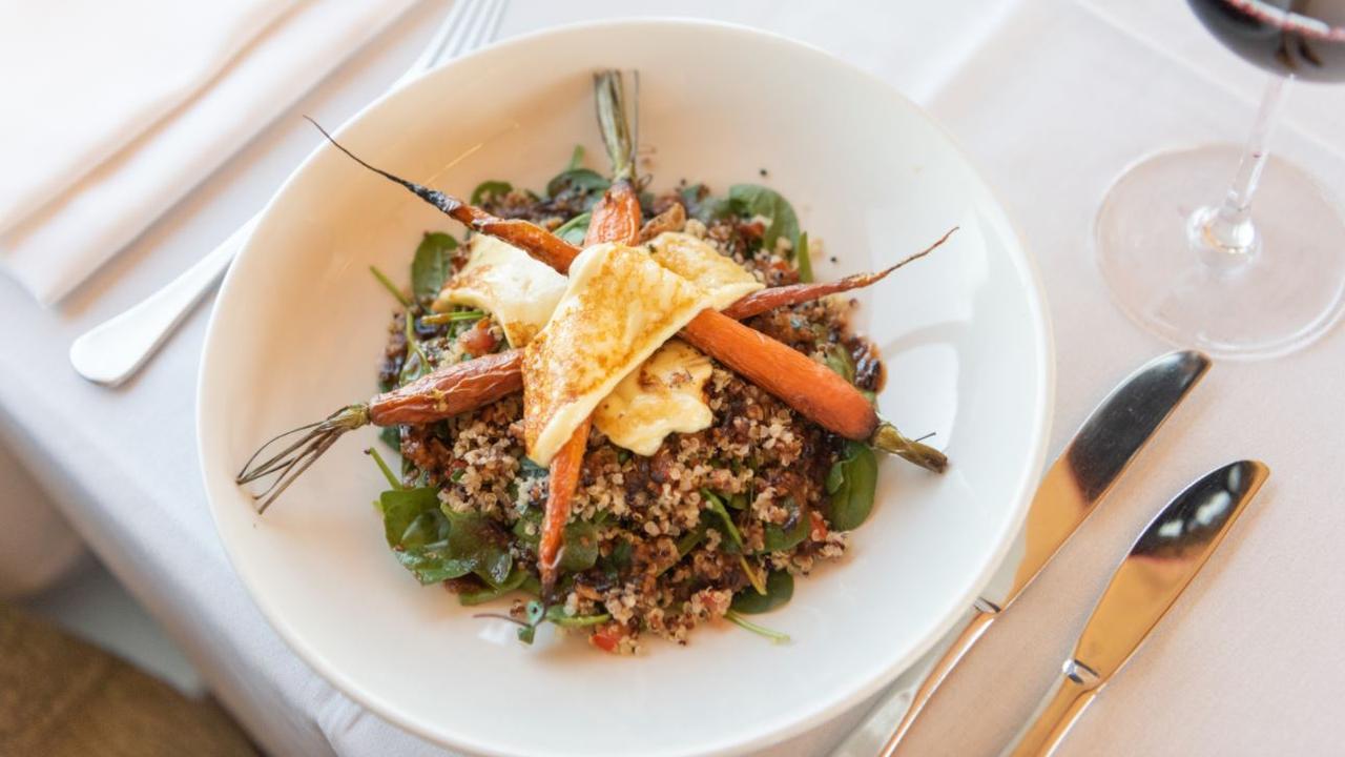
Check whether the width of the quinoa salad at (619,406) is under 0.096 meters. nope
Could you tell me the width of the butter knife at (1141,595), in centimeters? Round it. 2 centimeters
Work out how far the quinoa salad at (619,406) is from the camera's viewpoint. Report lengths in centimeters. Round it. 44 centimeters
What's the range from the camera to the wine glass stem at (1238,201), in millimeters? 477 millimeters
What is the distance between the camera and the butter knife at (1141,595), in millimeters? 431 millimeters
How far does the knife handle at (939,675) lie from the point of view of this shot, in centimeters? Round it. 42 centimeters
